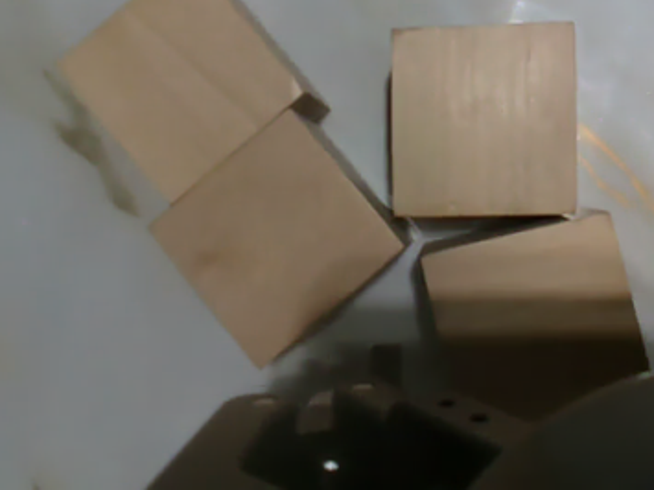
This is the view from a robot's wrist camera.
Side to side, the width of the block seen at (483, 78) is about 0.047 metres.
